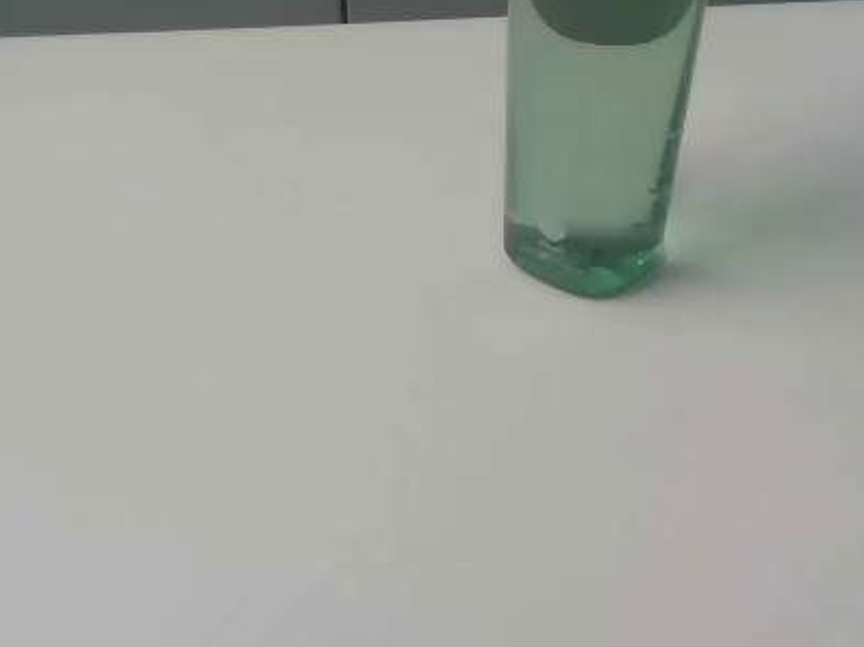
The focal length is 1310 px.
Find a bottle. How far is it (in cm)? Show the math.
Location: (595, 131)
Opposite edges: (507, 120), (682, 128)
Size in pixels = √((682 − 507)² + (128 − 120)²) = 175 px
Actual size ≈ 6.4 cm
Distance = focal length × actual size / size in pixels = 1310 × 6.4 / 175 = 47.9 cm
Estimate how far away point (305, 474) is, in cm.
48.1
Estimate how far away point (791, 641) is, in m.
0.434
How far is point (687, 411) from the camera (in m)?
0.496
